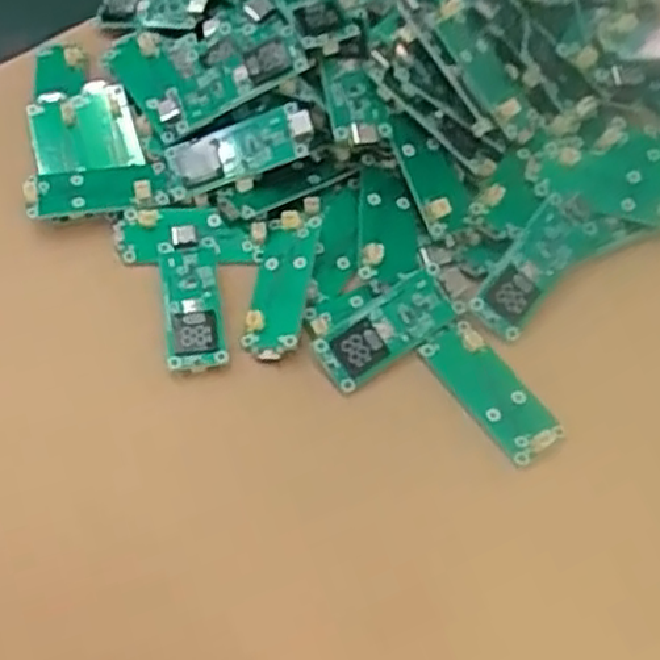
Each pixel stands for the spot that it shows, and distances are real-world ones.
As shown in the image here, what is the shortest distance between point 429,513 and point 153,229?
0.422ft

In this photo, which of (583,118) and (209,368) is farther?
(583,118)

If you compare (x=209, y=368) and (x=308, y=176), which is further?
(x=308, y=176)

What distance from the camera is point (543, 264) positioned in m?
0.300

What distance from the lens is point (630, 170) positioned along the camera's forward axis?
31.4 centimetres

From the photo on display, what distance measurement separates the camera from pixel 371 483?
10.95 inches

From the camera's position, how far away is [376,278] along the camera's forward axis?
297mm

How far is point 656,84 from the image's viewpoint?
33.6 cm

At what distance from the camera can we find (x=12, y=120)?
0.322 meters

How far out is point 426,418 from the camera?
0.283 meters

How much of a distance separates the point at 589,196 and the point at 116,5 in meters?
0.188

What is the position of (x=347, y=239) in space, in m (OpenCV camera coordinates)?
(0.006, -0.030, 0.308)

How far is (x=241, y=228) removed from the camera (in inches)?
12.03

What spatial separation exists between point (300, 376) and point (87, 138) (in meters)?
0.114

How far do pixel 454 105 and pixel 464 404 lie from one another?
98 mm

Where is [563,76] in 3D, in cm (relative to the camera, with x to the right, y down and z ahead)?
(8.0, -8.7, 33.2)

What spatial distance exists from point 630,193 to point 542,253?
3.8 centimetres

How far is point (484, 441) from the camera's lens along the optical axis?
0.279 meters

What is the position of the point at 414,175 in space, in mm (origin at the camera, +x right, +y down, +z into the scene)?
(27, -50, 306)

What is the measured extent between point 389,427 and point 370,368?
0.019 m

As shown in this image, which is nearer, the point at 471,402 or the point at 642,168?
the point at 471,402
